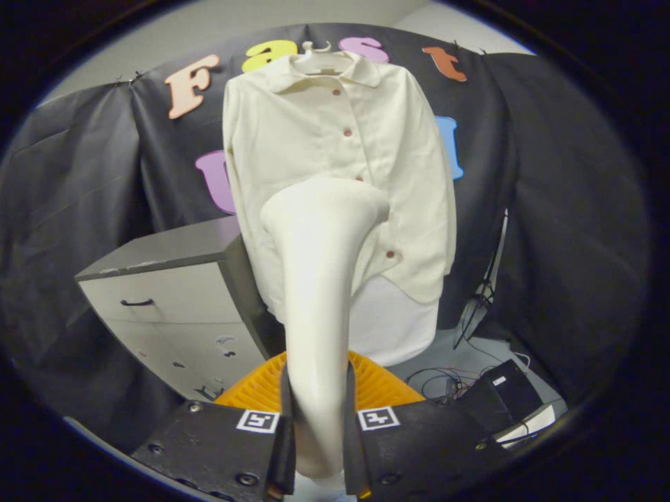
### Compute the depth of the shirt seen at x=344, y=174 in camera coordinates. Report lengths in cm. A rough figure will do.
36

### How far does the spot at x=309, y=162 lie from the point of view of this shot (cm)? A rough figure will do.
35

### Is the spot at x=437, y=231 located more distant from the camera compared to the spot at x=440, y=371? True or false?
false

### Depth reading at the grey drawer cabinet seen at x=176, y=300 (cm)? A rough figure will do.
37

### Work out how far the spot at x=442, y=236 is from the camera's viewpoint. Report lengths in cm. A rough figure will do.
42

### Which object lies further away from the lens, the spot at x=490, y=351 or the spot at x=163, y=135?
spot at x=490, y=351

